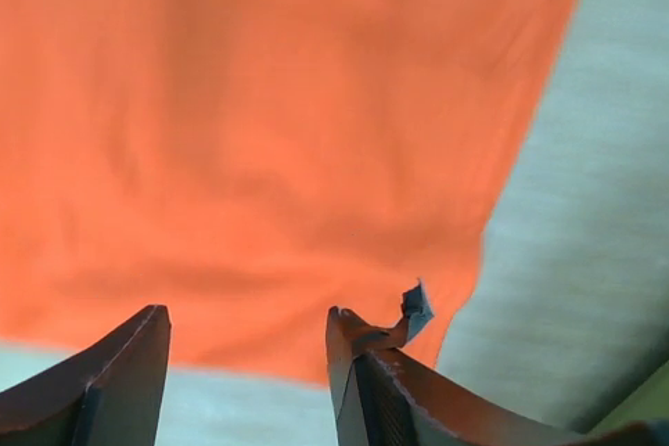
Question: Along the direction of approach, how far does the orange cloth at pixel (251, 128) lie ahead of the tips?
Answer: Approximately 4.8 in.

